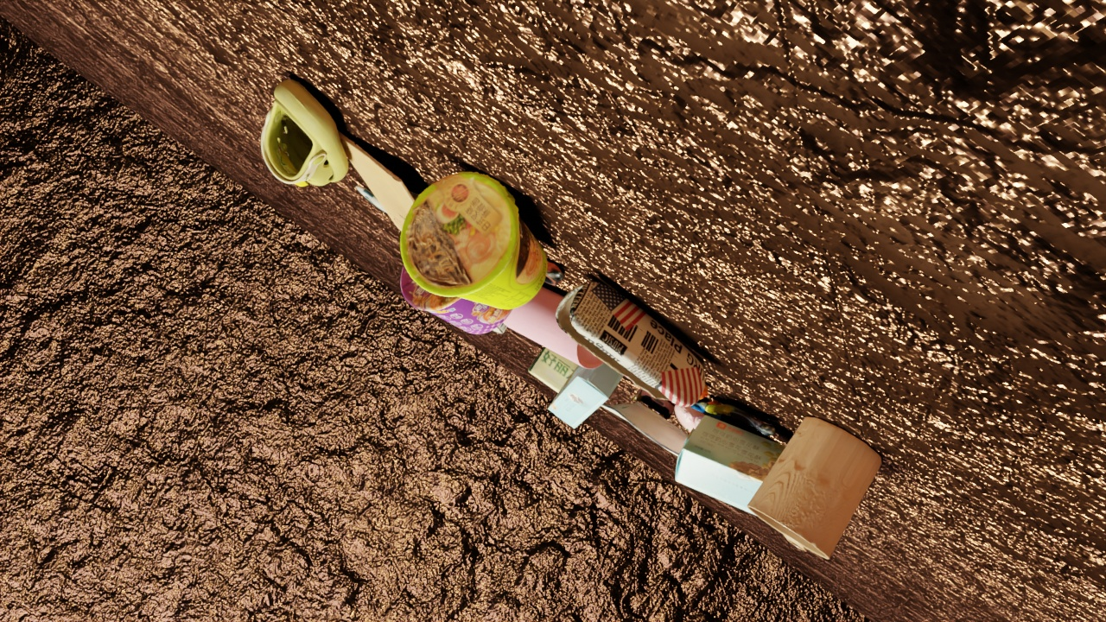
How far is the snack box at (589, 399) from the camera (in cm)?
107.2
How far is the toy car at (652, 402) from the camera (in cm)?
113.2
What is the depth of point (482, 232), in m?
0.68
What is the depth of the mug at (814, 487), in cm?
75.4
